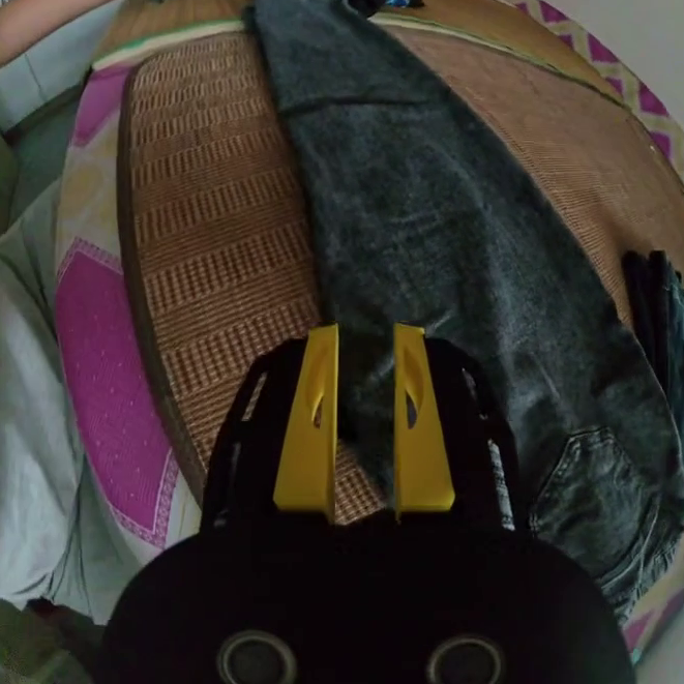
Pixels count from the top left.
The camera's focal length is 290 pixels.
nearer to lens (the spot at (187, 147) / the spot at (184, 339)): The spot at (184, 339).
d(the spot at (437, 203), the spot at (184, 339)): 0.270 meters.
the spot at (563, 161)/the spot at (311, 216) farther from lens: The spot at (563, 161).
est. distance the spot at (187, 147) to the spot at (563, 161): 0.622 meters.
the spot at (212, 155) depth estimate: 0.259 meters.
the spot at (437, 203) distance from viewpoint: 0.272 meters.
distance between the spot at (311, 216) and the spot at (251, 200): 0.061 meters.
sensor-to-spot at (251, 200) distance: 0.254 meters.
